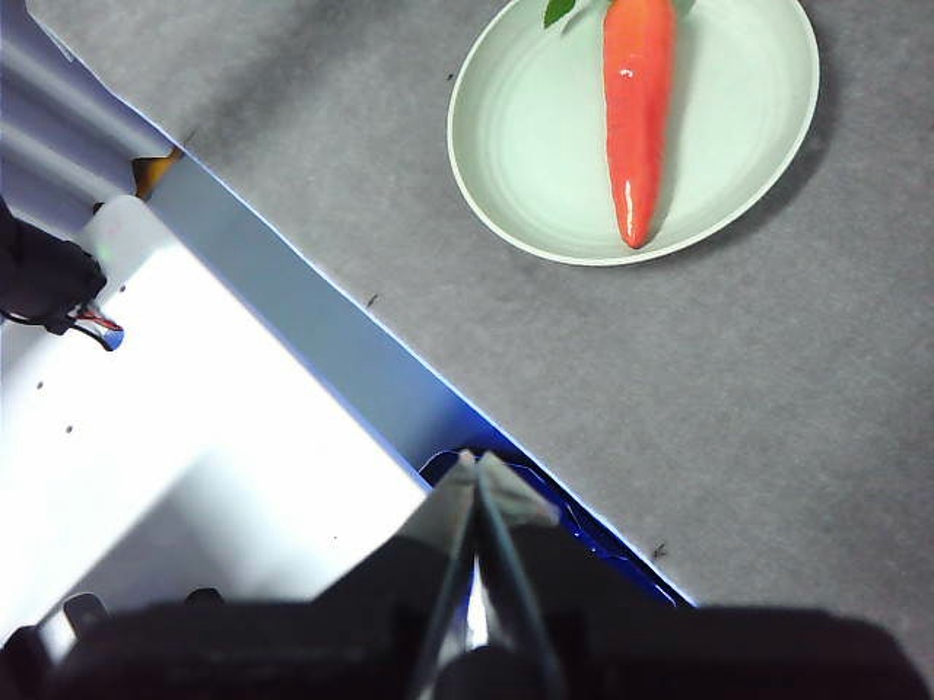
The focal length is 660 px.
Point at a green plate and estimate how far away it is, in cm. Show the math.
Pixel: (540, 145)
Edges: (448, 132), (806, 132)
Apparent span = 806 - 448 = 358 px
Real span: about 19.6 cm
Distance from the camera = focal length * real span / apparent span = 660 * 19.6 / 358 = 36.1 cm
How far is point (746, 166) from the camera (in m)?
0.34
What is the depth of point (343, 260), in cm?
42.4
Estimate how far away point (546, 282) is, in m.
0.37
